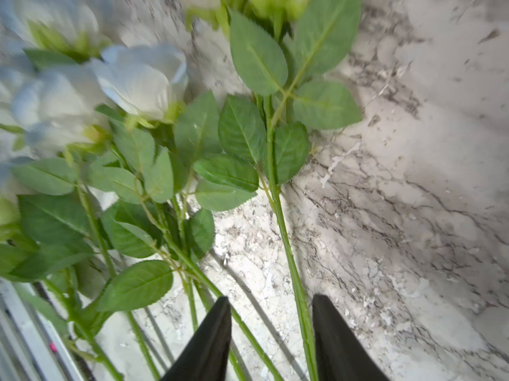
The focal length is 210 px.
With a dark bar growing down from the image's top, would the pale blue-white bloom at [141, 74] stay uncovered longer than the broad green leaf at [143, 283]? -> no
If you pull the broad green leaf at [143, 283] toward the centre of the photo, on which side of it are you, right or left? -> right
With the camera turning leftward, would whatever is at the centre of the current view leave the shot later or earlier than the broad green leaf at [143, 283]? -> earlier
Would the centre of the photo get closer to the pale blue-white bloom at [141, 74] if the pale blue-white bloom at [141, 74] were nudged slightly leftward? -> no
